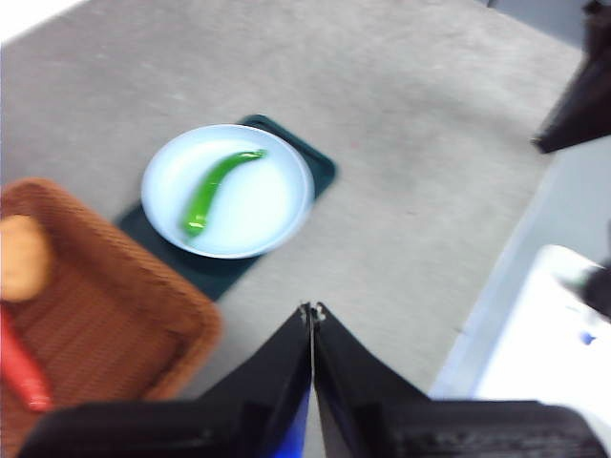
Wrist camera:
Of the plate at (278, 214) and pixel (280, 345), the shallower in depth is pixel (280, 345).
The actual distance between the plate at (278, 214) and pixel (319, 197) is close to 6.2 cm.
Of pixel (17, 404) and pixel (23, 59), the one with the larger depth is pixel (23, 59).
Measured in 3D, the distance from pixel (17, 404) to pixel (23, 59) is 52.2 cm.
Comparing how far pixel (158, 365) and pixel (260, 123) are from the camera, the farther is pixel (260, 123).
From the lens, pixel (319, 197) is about 58.0 cm away.
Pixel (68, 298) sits 46.9 cm from the camera.
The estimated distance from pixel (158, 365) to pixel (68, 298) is 12.7 cm.
